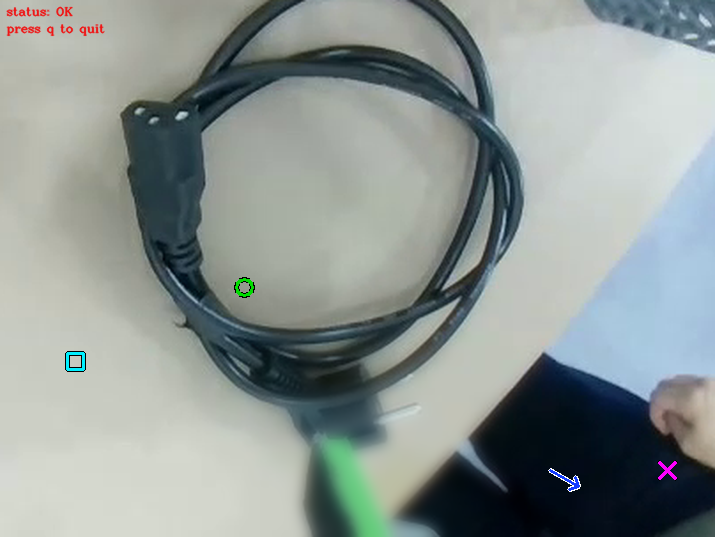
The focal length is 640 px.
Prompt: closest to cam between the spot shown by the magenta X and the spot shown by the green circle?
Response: The spot shown by the green circle.

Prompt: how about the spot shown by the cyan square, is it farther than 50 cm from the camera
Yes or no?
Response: No.

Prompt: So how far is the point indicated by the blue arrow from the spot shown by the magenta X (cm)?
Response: 9.5 cm.

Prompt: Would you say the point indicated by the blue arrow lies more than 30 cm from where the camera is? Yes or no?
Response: Yes.

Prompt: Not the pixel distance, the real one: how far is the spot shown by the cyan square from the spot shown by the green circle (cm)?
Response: 7.2 cm.

